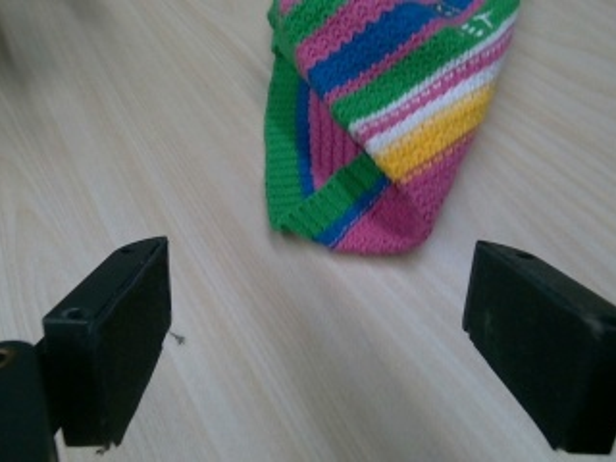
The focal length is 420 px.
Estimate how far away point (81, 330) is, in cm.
6.2
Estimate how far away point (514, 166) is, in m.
0.196
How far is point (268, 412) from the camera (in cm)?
16.7
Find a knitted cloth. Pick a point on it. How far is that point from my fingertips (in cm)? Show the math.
Where the fingertips would meet: at (309, 255), depth ≈ 11.2 cm
Knitted cloth: at (389, 62), depth ≈ 17.9 cm
Forward = object depth - fingertip depth = 17.9 - 11.2 = 6.7 cm
Right of the fingertips ≈ 4.0 cm
Down from the fingertips ≈ -7.9 cm
Total distance = √(forward² + right² + down²) = √(6.7² + 4.0² + (-7.9)²) = 11.1 cm
